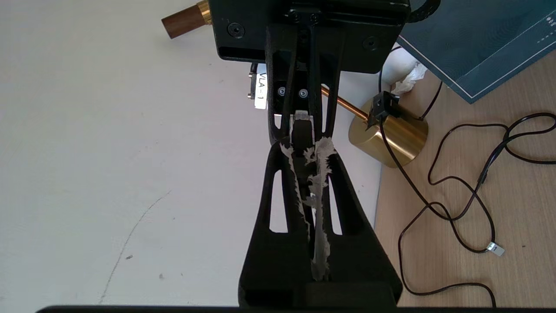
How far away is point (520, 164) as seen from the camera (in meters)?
0.369

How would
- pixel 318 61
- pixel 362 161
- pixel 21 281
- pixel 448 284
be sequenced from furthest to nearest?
pixel 362 161, pixel 448 284, pixel 21 281, pixel 318 61

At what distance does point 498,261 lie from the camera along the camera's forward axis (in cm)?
33.8

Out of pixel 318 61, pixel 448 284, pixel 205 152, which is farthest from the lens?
pixel 205 152

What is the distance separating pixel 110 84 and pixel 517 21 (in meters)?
0.592

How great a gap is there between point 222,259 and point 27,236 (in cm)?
23.4

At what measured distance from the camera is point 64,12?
0.439 m

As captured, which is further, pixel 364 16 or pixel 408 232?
pixel 408 232

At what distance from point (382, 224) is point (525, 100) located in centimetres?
29.5

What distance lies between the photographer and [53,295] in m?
0.313

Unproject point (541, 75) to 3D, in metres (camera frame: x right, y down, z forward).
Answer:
(0.376, -0.121, 0.404)

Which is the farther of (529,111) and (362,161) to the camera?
(362,161)

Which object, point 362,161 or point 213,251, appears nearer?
point 213,251

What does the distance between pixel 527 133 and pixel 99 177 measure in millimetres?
580

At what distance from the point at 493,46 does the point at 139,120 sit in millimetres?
540

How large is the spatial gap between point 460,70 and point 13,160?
25.38 inches

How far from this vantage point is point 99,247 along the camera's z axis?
1.139 ft

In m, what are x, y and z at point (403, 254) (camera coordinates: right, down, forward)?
(0.202, 0.157, 0.462)

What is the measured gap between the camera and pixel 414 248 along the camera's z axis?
448mm

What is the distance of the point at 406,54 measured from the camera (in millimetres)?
630

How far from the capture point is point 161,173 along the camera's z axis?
1.352 ft

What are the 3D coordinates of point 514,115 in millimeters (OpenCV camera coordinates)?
(343, -64, 409)

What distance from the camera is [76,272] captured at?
32.9cm
